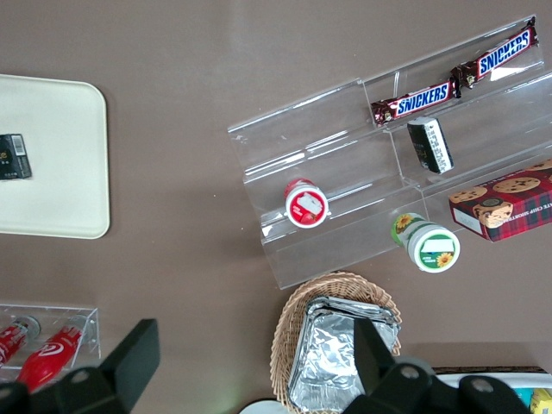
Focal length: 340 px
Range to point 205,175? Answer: Point 205,175 sits about 58.4 centimeters away.
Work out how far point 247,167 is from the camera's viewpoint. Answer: It's roughly 57.9 centimeters from the lens.
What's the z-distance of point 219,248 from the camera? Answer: About 61.4 centimeters from the camera.
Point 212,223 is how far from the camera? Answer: About 60.4 centimeters.
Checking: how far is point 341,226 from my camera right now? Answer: Around 54.8 centimeters.
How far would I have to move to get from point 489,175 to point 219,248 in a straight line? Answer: About 47.5 centimeters apart.
